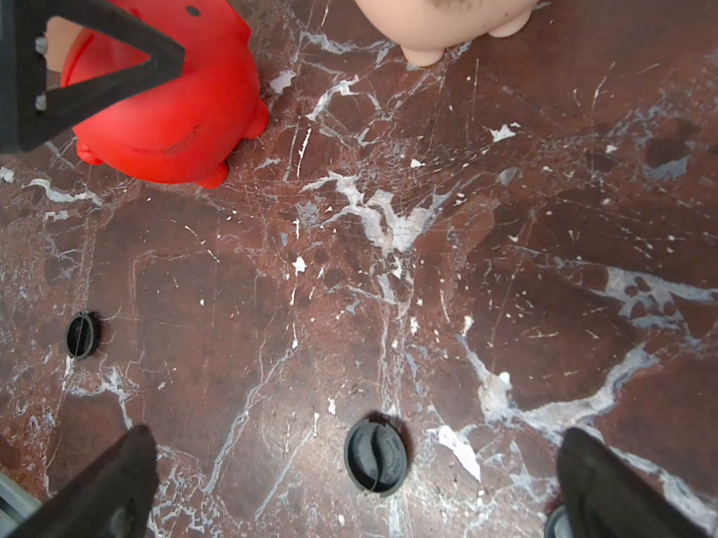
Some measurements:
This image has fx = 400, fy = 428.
Were this image turned on its side clockwise, would the red pig be shown above or below the black round cap seen at column 375, row 458?
A: above B: below
A
Should I tell a person facing the camera to turn to their right from the red pig to find the black round cap seen at column 375, row 458?
A: yes B: no
B
Scanning the photo bottom row first and moving up, which gets encountered later, the red pig or the black round cap seen at column 375, row 458?
A: the black round cap B: the red pig
B
In a y-up frame laid over the photo, is the y component of the offset vector from the red pig toward the black round cap seen at column 375, row 458 positive or negative?
A: negative B: positive
A
